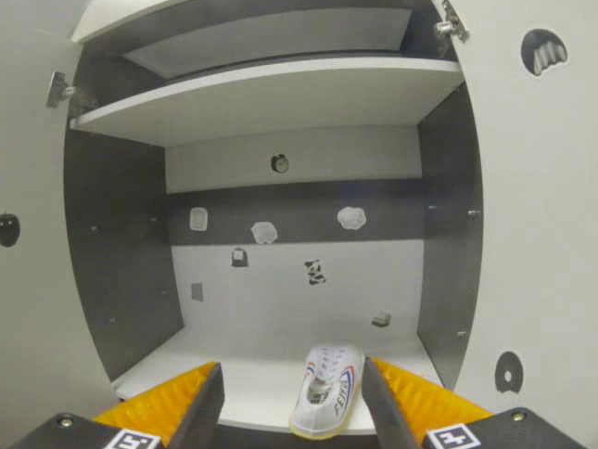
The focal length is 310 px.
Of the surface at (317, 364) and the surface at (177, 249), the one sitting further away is the surface at (177, 249).
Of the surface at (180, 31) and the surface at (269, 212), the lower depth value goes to the surface at (180, 31).
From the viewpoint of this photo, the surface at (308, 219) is 22 inches away.
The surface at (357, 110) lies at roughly 17 inches from the camera.
